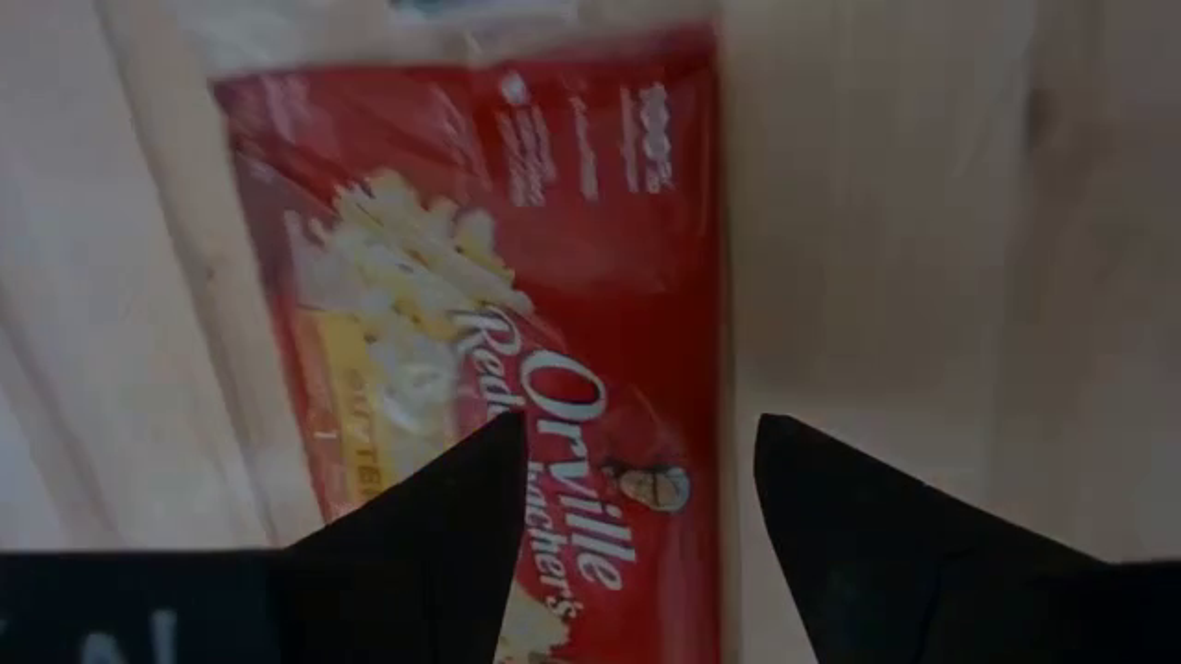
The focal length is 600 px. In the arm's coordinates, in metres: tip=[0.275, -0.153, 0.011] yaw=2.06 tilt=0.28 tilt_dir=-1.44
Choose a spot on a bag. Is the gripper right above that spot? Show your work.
Bag: pixel (499, 316)
Going straight down, the gripper lands at: (654, 429)
Error right in the image ≈ -0.029 m
Error up in the image ≈ 0.021 m
Image right, in the arm's axes = (cos(yaw), sin(yaw)) = (cos(2.06), sin(2.06)) = (-0.470, 0.883)
Image up, in the arm's axes = (-sin(yaw), cos(yaw)) = (-0.883, -0.470)
Move = error right × image right + error up × image up = -0.029 × (-0.470, 0.883) + 0.021 × (-0.883, -0.470) = (-0.005, -0.035) m
Target = tip + move = (0.275, -0.153) + (-0.005, -0.035) = (0.270, -0.188) m
Distance to move = √((-0.005)² + (-0.035)²) = 0.035 m
Lined up (within 0.02 m)? 0.035 ≥ 0.02, so no
